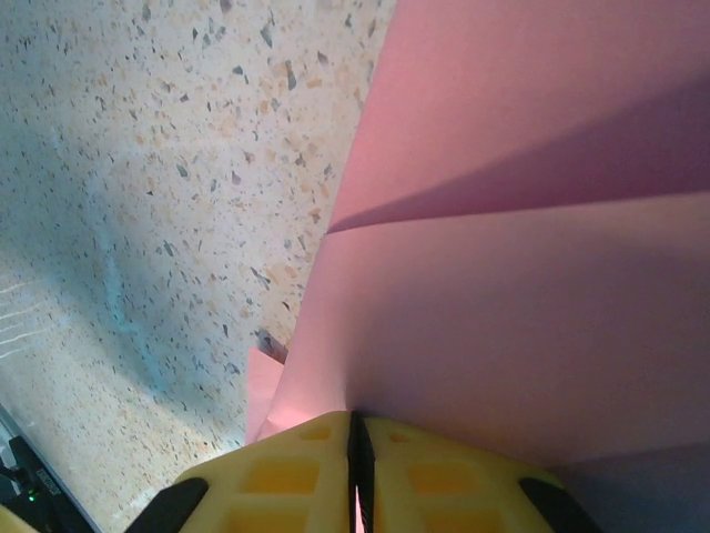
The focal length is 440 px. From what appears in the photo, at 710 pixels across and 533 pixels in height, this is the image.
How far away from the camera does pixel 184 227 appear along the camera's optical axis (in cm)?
11.4

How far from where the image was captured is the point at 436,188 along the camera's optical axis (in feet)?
0.209

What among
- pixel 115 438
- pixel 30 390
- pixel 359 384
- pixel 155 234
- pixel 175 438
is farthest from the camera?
pixel 30 390

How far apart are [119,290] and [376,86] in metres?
0.132

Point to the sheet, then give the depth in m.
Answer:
(521, 310), 0.061 m

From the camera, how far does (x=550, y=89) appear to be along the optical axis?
0.166ft

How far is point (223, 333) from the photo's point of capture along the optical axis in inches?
4.64

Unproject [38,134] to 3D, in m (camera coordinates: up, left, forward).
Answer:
(0.051, 0.120, 0.161)

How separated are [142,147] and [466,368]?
100mm

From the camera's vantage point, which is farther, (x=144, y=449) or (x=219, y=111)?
(x=144, y=449)

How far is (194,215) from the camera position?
0.359 ft

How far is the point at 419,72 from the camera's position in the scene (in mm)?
60

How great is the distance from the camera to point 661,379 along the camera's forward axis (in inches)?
2.06

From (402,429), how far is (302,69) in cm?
6.6

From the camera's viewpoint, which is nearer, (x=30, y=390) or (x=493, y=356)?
(x=493, y=356)

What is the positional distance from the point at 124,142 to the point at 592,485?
133mm

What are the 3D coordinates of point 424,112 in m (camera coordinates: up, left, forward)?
(0.022, -0.010, 0.061)

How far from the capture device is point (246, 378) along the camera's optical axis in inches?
4.61
